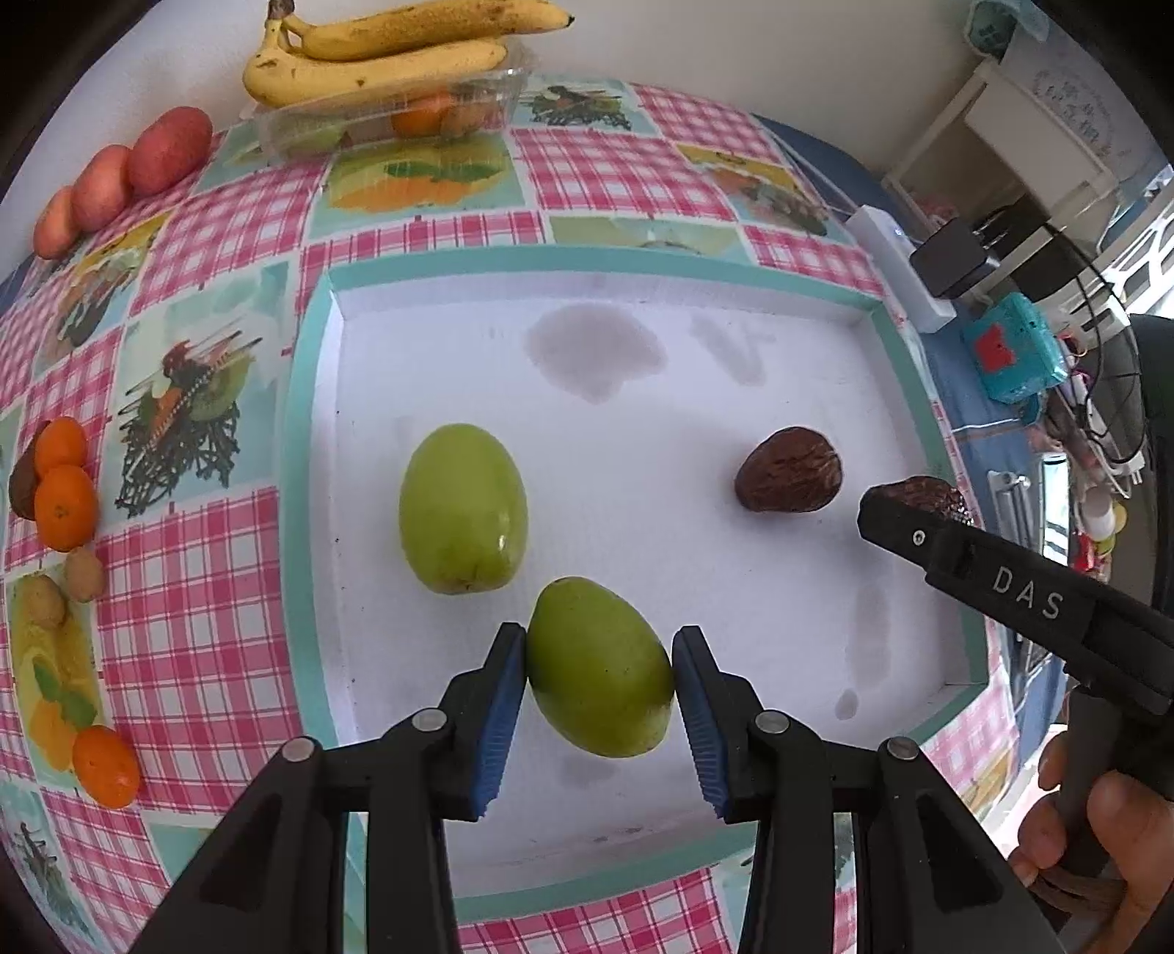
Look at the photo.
teleop here, will the green mango located at x=462, y=494 fit between the pads at 5 cm open?
yes
